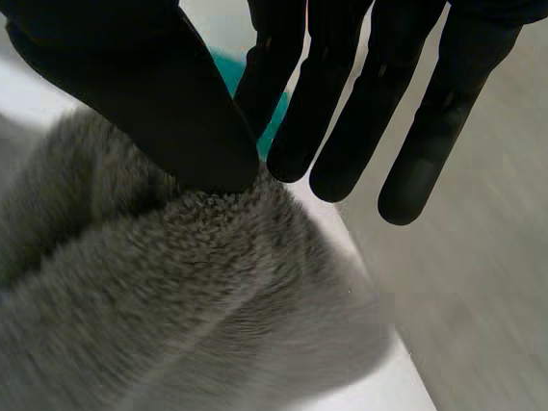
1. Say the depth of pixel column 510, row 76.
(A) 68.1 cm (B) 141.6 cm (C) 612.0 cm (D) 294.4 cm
(A)
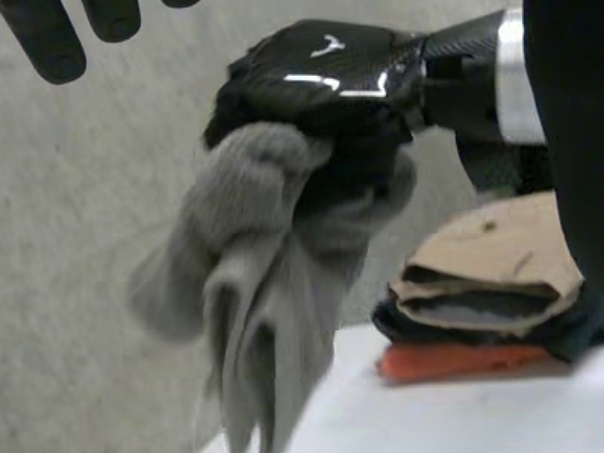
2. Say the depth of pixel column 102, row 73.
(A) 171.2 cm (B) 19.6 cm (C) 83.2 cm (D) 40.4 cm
(C)
